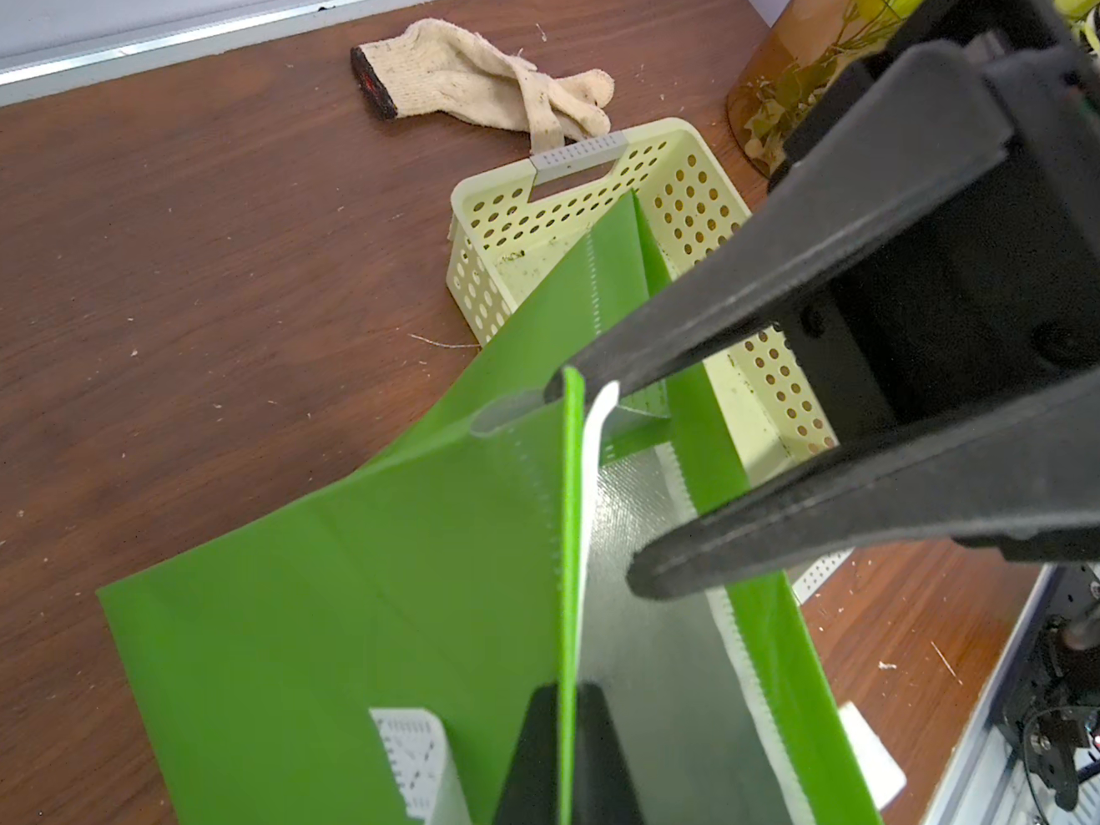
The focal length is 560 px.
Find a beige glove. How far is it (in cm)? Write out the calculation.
Location: (436, 68)
Endpoints: (352, 54), (604, 114)
Span in pixels = √((604 − 352)² + (114 − 54)²) = 259 px
Physical span ≈ 20.6 cm
Distance = focal length × physical span ÷ span in pixels = 560 × 20.6 ÷ 259 = 44.5 cm
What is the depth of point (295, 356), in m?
0.352
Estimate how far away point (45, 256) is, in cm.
32.5
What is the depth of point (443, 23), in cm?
44.8
